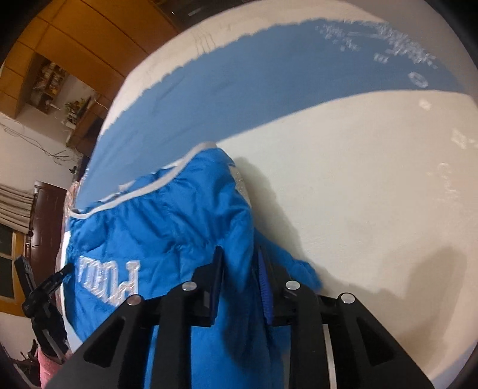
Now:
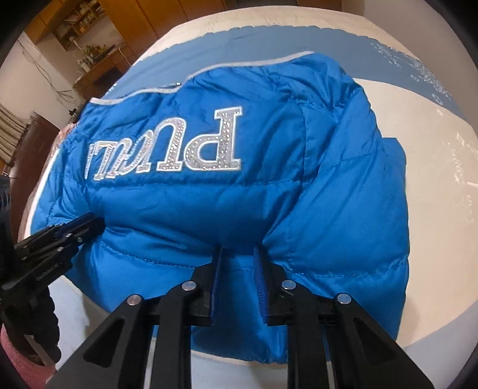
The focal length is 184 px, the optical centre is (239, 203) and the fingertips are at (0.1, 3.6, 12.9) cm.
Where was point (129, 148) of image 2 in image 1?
[100, 272]
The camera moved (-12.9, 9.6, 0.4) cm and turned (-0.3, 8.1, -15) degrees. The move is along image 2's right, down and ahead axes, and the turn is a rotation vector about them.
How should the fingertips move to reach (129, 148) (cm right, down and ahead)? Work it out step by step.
In image 1: (100, 272)
Lens distortion: too large to triangulate
Depth ≈ 14.9 cm
Right of the camera ≈ -10.6 cm
Down from the camera ≈ -5.3 cm
Offset = (right, down, depth) − fingertips = (-10.6, -5.3, 14.9) − (0.1, 3.6, 12.9) = (-10.7, -8.9, 2.0) cm
Would the fingertips close on that exact spot? no
